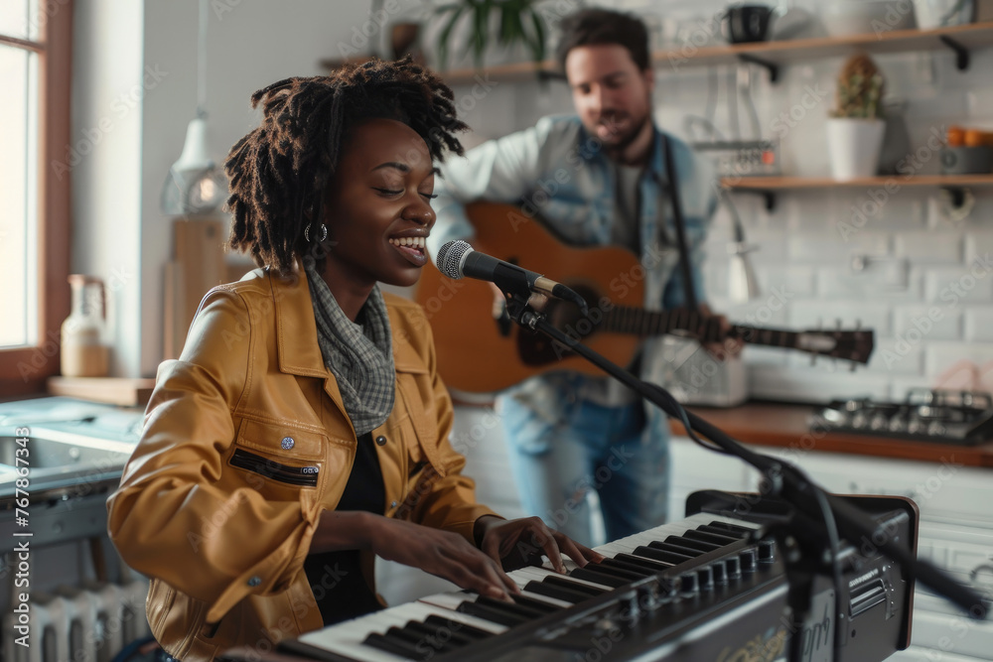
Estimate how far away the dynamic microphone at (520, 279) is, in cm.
120.8
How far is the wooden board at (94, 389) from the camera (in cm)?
289.8
